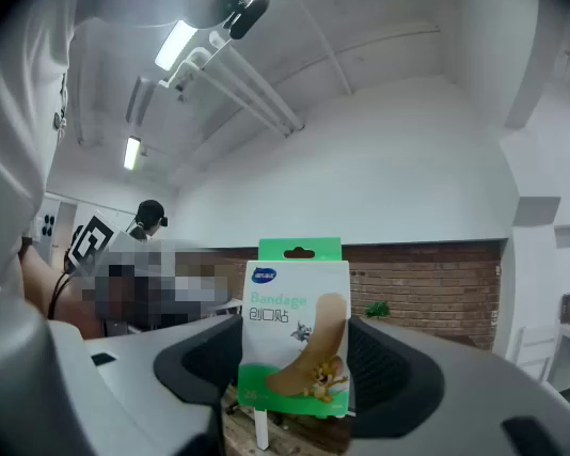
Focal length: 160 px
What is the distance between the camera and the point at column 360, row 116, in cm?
134.5 cm

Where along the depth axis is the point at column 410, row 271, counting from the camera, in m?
0.958 m

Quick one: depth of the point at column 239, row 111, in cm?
191.1 cm

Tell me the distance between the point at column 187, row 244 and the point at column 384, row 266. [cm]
324.4 cm

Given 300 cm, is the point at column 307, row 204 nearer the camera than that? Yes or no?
yes

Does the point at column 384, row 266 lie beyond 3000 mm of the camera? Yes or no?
no

